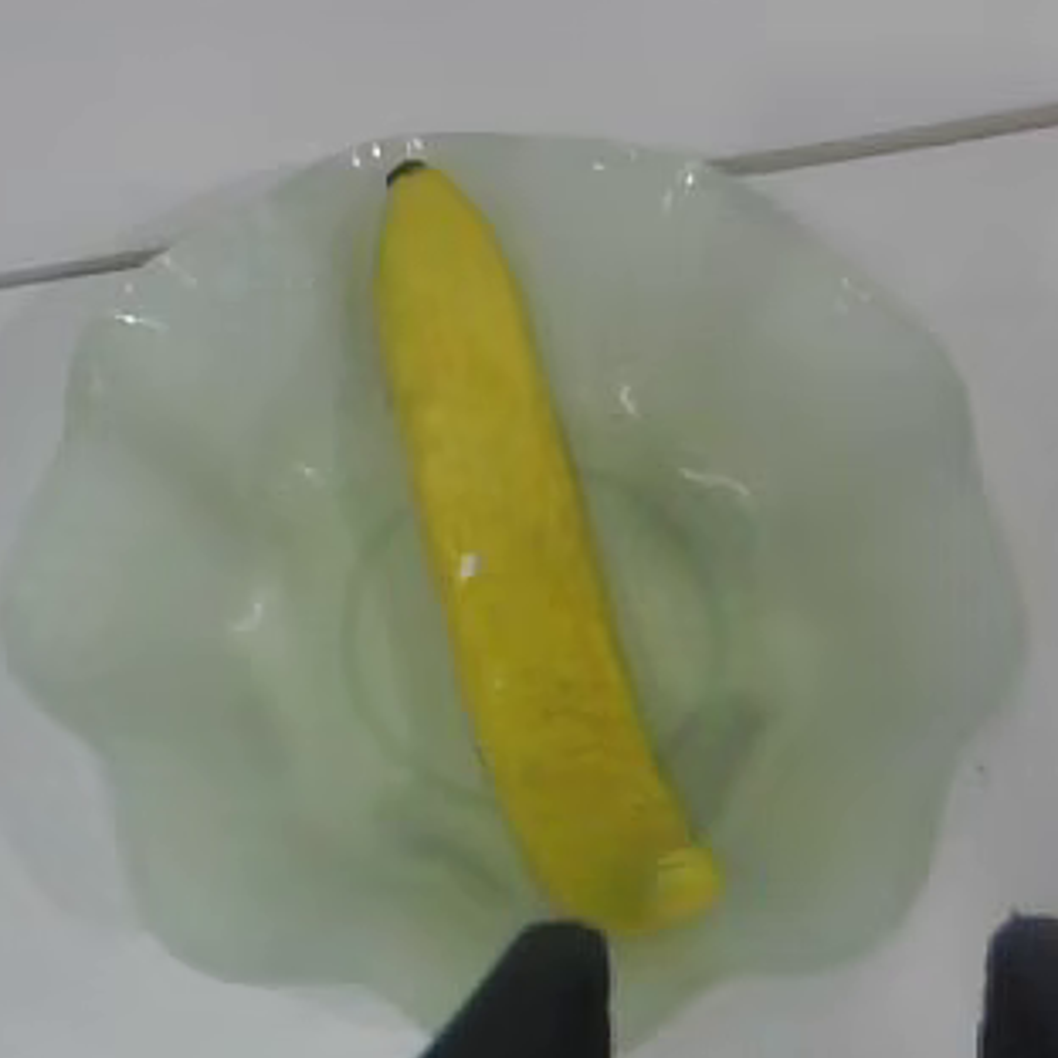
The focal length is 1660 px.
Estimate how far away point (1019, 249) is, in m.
0.485
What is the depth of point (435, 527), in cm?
38.5
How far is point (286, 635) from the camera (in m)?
0.401
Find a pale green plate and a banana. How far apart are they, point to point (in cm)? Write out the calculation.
Pale green plate: at (218, 605), depth ≈ 39.1 cm
Banana: at (598, 818), depth ≈ 35.0 cm
Difference in the image plane ≈ 10.3 cm
Depth difference = 39.1 - 35.0 = 4.1 cm
Straight-line distance = sqrt(difference in the image plane^2 + depth difference^2) = sqrt(10.3^2 + 4.1^2) = 11.1 cm
